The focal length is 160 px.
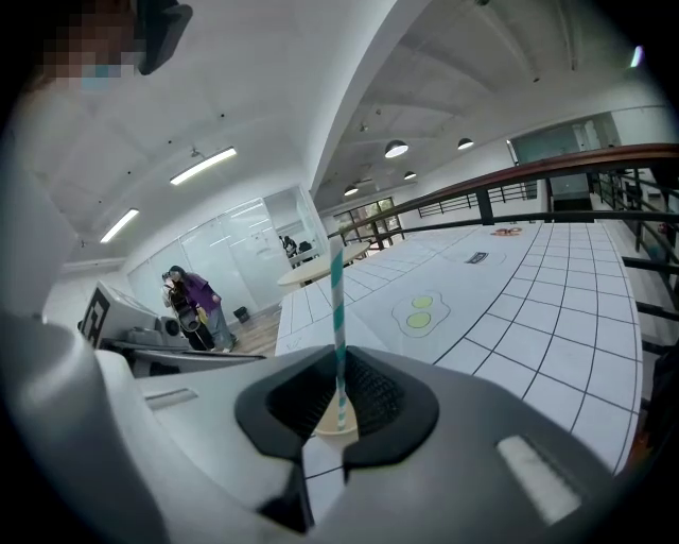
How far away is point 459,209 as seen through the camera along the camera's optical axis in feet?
16.730

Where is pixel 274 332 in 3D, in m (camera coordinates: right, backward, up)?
(-1.117, -2.466, -1.037)

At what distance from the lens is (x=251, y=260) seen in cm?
327.8

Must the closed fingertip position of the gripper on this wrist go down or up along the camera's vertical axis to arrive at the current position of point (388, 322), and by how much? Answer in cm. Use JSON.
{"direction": "down", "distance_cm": 5.7}

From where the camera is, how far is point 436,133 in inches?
153.28

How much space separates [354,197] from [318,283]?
5.437 metres

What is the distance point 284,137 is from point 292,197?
1392mm

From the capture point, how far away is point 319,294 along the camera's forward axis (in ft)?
2.066

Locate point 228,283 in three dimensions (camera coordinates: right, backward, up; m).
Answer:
(-2.537, -3.179, -0.298)

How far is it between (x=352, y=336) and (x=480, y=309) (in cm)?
25.0

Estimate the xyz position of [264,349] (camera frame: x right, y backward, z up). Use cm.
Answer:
(-110.6, -205.6, -114.5)

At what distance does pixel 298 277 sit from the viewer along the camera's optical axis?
48.83 inches

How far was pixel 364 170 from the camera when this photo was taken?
17.183ft

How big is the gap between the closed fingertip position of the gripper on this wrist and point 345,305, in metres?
0.364

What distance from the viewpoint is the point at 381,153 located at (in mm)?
4639

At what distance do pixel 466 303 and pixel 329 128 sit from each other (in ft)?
7.052

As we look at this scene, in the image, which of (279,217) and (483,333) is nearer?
(483,333)

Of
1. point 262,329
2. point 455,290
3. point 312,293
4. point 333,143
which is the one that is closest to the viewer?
point 455,290

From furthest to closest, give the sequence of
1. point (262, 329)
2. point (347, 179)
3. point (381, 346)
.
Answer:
point (347, 179) → point (262, 329) → point (381, 346)

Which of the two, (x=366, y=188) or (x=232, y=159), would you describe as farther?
(x=366, y=188)

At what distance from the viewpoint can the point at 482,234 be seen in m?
0.535

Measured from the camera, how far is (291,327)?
0.459 meters

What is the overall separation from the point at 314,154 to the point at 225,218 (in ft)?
7.655

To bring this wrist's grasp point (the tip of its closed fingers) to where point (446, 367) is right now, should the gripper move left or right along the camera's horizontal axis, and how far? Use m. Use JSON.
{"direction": "right", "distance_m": 0.146}

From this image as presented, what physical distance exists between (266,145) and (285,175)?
84.6 cm

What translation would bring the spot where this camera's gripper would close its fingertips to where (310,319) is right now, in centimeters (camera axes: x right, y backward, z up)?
(-8.6, -36.0, -9.6)

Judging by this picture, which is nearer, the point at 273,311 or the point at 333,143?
the point at 333,143
